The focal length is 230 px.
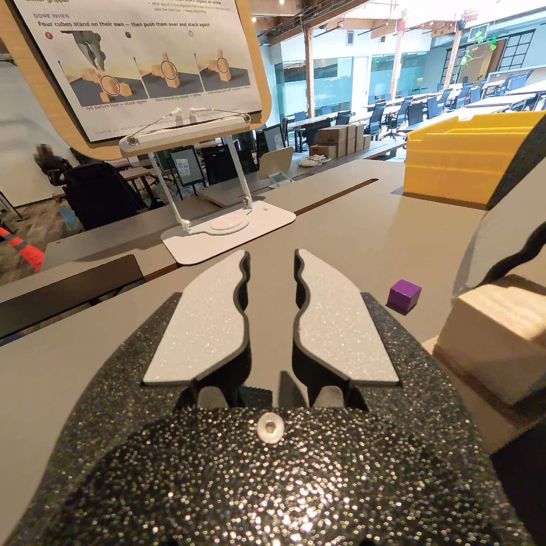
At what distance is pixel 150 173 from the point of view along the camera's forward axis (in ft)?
10.977

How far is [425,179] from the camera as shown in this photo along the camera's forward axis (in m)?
0.414

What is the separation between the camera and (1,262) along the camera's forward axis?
3.397m

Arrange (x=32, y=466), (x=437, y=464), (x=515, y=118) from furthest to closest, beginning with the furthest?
(x=515, y=118) > (x=32, y=466) > (x=437, y=464)

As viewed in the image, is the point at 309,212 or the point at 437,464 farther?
the point at 309,212

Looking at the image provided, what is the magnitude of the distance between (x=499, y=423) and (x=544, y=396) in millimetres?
25

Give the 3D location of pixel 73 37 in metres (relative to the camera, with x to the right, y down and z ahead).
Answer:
(-0.241, -0.284, 0.277)

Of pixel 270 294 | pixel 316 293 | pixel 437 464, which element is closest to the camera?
pixel 437 464

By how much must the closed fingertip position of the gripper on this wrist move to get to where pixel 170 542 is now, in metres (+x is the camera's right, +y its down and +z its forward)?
(-0.016, 0.053, -0.107)

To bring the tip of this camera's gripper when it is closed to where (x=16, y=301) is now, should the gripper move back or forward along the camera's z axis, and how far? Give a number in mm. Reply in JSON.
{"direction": "forward", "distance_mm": 179}

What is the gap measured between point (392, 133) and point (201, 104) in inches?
213.22

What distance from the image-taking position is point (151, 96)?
13.04 inches

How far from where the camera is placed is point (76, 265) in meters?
0.392

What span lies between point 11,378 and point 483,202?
648mm

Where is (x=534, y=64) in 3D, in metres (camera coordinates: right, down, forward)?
(5.545, -4.424, 4.852)

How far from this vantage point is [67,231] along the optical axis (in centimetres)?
406.2

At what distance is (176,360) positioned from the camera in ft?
0.223

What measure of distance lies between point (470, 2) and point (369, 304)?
8220mm

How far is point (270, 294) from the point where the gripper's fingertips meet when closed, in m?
0.127

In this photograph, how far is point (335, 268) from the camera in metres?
0.290

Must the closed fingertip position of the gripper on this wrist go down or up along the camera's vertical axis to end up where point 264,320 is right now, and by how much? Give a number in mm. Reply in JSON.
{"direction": "down", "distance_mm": 58}

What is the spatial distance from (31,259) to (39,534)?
11.867 ft

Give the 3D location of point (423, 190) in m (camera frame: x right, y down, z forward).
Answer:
(0.281, -0.155, 0.428)

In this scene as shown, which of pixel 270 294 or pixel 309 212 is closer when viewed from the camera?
pixel 270 294

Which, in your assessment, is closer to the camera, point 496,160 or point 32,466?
point 32,466

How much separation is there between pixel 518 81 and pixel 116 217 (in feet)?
25.783

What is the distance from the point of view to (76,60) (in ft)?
0.927
